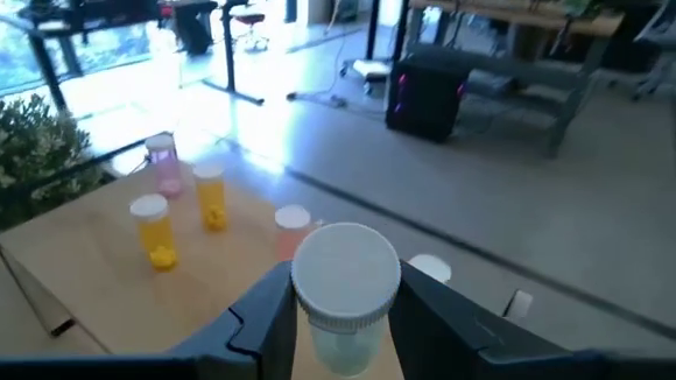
**A horizontal scan of the image sees the white cap at pixel column 345, row 273 before the pink bottle at pixel column 161, row 149. At which edge, right or left, does the scan finish?**
left

**Printed on a clear overhead transparency and flipped over, which side of the white cap at pixel column 345, row 273 would the pink bottle at pixel column 161, row 149 show up on, left or right?**
right

